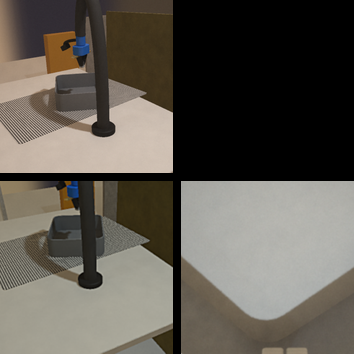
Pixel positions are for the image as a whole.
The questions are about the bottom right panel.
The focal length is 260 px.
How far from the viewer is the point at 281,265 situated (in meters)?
0.267

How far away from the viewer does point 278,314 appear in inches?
11.64

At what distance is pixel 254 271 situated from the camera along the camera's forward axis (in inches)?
10.70

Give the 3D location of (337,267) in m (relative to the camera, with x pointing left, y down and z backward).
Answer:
(-0.073, 0.000, -0.266)

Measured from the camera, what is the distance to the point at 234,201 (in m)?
0.240

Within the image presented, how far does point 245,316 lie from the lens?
29.9 centimetres

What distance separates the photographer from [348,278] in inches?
10.69

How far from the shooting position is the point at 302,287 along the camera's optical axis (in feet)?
0.914

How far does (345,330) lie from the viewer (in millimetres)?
246

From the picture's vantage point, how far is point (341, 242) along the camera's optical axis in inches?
9.97
